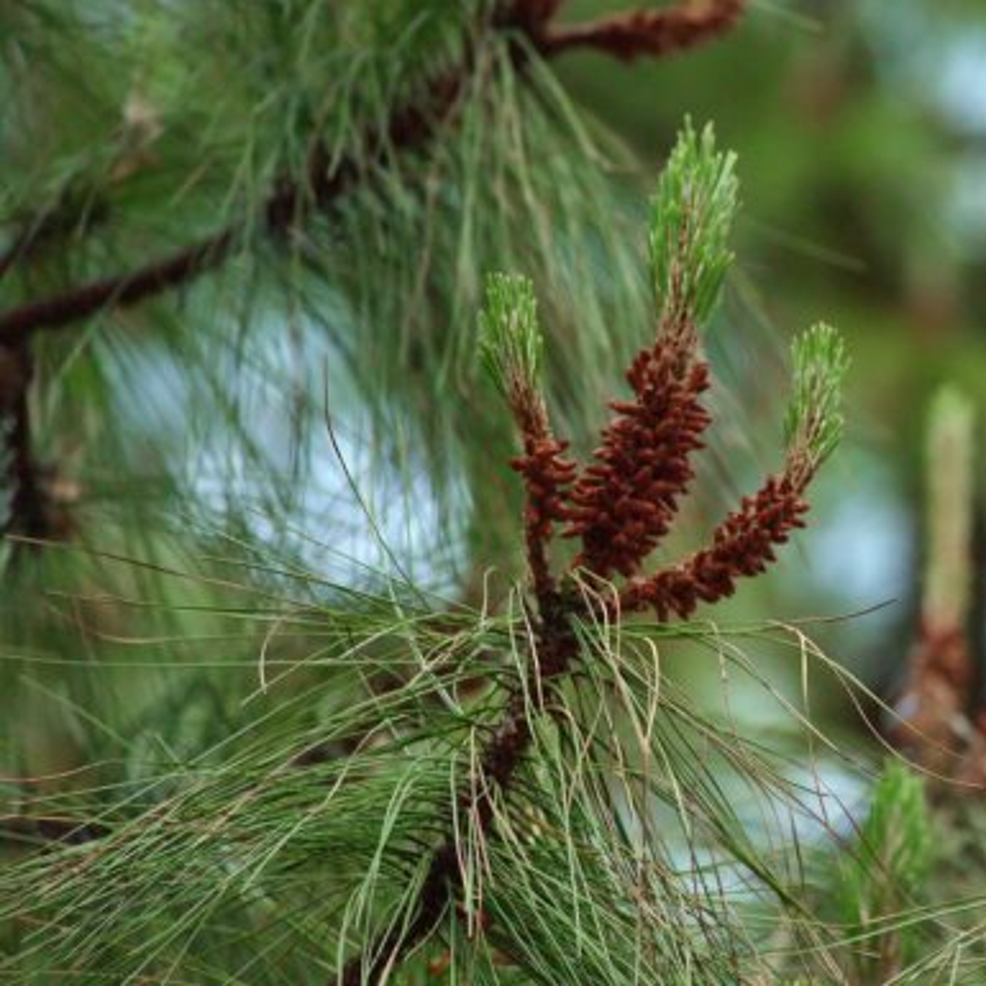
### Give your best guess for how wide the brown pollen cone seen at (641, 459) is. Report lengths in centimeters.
2.5cm or so.

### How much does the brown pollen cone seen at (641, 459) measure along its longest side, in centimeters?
6.5cm end to end.

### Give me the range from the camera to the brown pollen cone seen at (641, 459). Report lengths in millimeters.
About 867mm.

